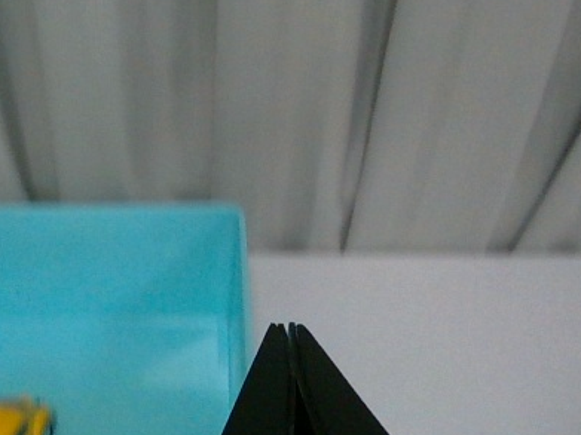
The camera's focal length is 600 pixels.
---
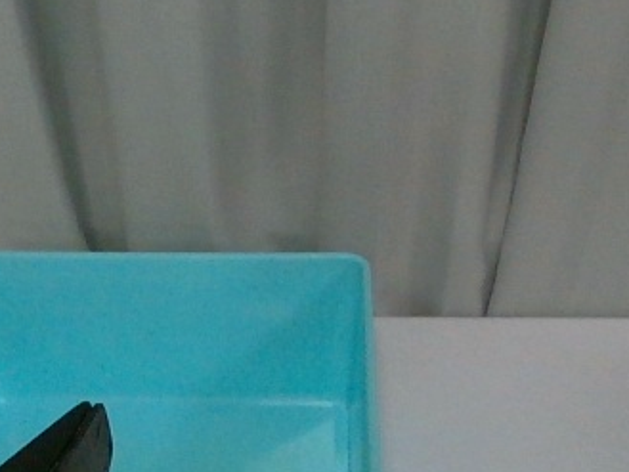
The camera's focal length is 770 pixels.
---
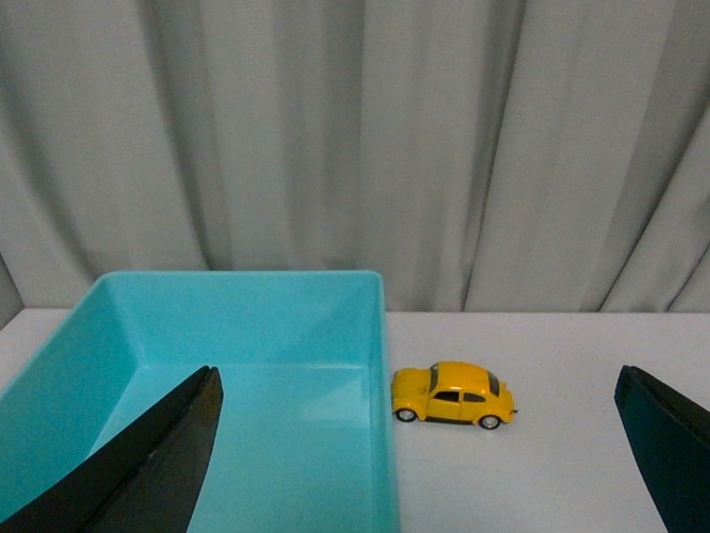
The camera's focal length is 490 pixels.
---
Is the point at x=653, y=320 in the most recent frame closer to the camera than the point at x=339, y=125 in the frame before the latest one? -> no
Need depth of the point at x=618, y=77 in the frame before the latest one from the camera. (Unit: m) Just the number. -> 0.432
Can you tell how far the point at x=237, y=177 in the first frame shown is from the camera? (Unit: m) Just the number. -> 0.486
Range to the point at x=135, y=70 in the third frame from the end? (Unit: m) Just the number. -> 0.421
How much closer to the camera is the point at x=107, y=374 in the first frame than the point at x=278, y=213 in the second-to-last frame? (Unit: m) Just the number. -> 0.096
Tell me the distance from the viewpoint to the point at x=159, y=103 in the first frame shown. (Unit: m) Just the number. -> 0.446
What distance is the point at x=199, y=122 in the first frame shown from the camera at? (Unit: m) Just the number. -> 0.463
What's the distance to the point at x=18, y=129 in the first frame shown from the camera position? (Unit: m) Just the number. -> 0.452
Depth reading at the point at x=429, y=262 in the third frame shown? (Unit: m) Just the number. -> 0.508
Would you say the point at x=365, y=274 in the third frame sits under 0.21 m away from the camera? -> no
